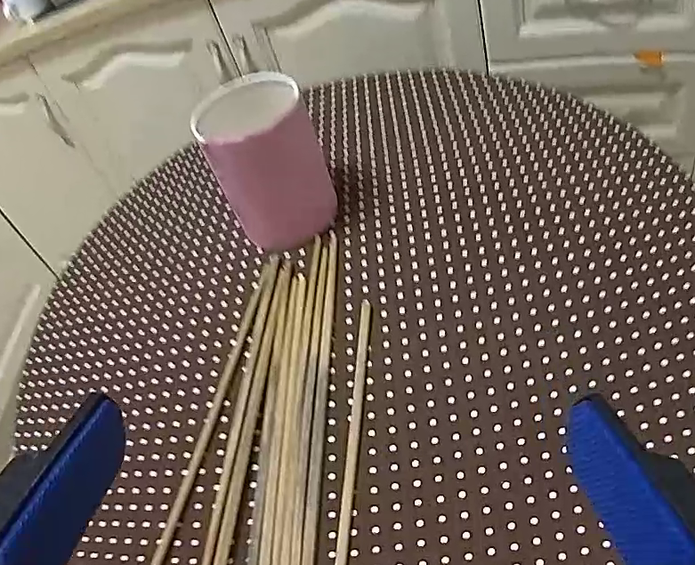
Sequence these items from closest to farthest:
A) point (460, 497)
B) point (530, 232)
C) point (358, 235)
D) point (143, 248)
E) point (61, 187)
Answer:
1. point (460, 497)
2. point (530, 232)
3. point (358, 235)
4. point (143, 248)
5. point (61, 187)

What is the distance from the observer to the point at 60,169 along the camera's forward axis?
106.1cm

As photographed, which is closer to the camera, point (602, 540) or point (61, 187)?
point (602, 540)

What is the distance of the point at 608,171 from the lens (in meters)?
0.381

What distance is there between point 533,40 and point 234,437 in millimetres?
713

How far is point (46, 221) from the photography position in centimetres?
121.7

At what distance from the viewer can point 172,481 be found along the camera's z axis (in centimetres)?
31.2

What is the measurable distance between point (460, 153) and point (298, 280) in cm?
17.0

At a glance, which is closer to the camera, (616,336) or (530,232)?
(616,336)

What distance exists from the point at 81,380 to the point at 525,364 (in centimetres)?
31.8

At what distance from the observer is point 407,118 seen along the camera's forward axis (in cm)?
47.8

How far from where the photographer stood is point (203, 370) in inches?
14.22

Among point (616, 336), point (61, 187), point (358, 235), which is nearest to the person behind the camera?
point (616, 336)

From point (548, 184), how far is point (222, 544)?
32.8cm

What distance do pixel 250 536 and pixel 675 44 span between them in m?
0.872

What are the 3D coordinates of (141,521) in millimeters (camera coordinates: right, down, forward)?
(-125, 149, 298)

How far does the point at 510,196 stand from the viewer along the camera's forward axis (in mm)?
391

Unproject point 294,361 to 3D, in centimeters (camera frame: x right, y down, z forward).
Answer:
(-3.4, 5.0, 34.6)

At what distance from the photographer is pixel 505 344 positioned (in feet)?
1.046

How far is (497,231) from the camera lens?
373mm

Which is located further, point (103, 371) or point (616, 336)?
point (103, 371)

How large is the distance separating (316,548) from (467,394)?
0.121 metres

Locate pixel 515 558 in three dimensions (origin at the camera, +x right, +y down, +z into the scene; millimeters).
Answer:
(83, 139, 240)
